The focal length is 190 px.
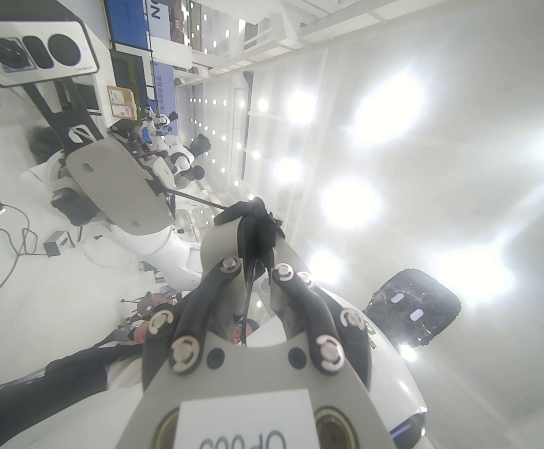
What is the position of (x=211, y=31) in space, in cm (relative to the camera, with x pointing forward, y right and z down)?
(536.1, -142.0, -540.6)

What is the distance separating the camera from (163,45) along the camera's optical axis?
4.64 meters

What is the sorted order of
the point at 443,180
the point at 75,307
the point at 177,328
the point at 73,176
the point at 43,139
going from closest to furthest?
the point at 177,328
the point at 73,176
the point at 43,139
the point at 75,307
the point at 443,180

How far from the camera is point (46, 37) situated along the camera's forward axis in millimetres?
122

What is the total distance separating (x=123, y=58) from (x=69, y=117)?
2916 mm

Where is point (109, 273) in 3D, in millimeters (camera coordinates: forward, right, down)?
(2721, -2179, 727)

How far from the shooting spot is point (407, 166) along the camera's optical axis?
3.12 meters

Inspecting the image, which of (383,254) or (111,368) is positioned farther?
(383,254)

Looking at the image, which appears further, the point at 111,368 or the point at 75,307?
the point at 75,307

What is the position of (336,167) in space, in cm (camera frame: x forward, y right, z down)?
(397.8, 158.0, -116.7)

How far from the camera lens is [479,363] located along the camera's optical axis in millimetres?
2640

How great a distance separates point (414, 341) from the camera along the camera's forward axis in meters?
0.47

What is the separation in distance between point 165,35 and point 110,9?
43.13 inches

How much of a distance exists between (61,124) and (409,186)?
3.99 m

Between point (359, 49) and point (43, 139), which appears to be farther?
point (359, 49)

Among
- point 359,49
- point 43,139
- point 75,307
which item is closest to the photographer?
point 43,139

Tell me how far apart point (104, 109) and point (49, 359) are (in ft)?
6.12

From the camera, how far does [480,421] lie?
2635mm

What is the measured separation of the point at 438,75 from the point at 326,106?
68.95 inches

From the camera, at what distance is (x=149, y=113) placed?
2.15 m

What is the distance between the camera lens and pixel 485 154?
8.254 ft

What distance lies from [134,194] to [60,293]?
229.9cm

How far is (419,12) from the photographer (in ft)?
9.52
